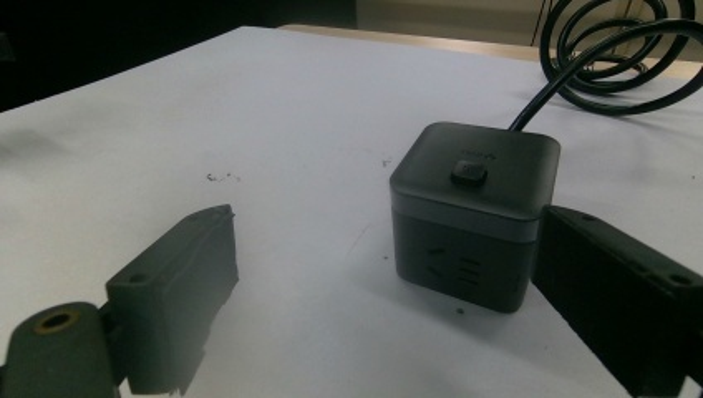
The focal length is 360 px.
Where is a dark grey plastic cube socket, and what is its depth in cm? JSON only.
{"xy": [475, 214], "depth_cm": 13.0}
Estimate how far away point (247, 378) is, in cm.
15.0
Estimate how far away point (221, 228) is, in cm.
8.7
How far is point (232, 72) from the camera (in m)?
0.448
